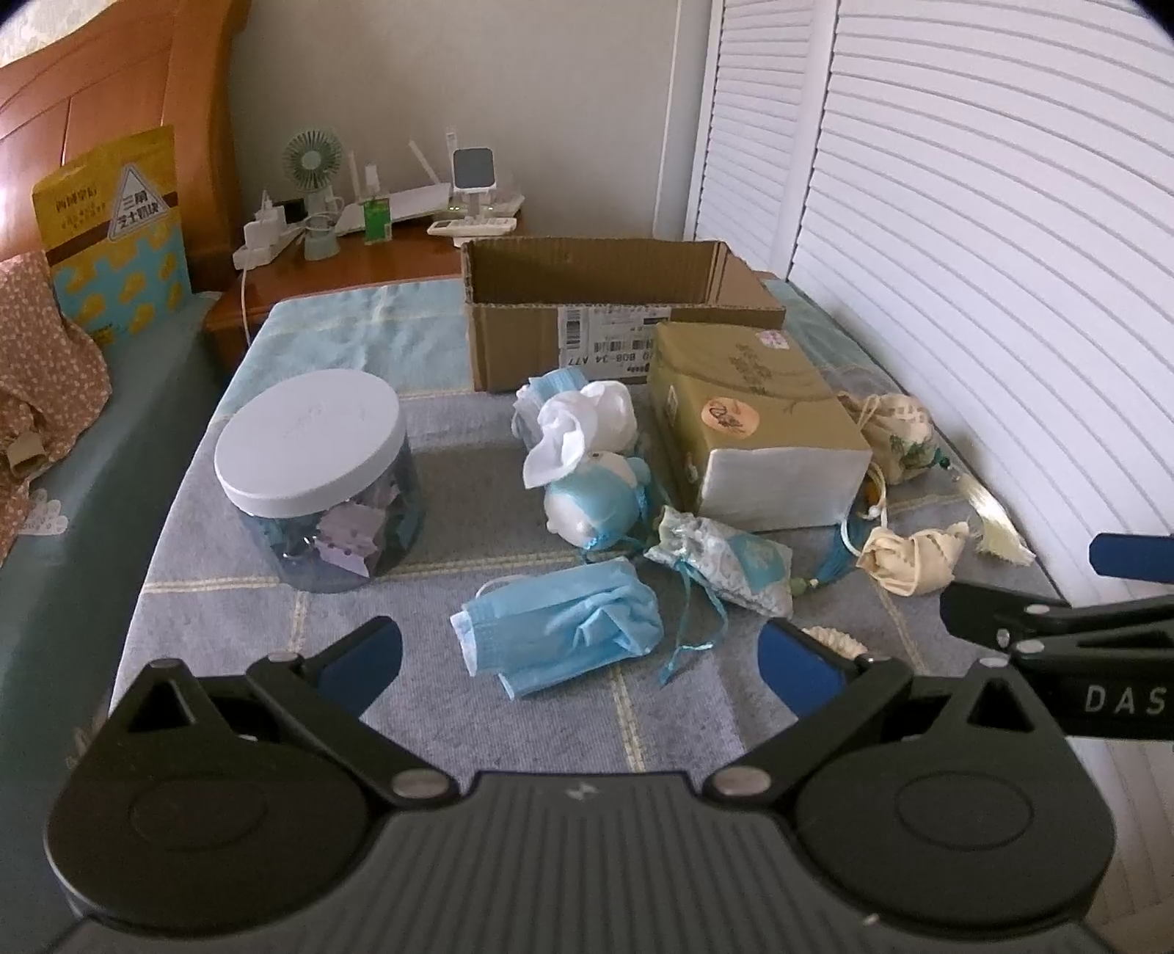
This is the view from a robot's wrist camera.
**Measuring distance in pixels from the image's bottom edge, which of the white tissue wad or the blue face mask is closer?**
The blue face mask

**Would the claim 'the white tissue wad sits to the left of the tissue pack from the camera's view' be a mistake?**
No

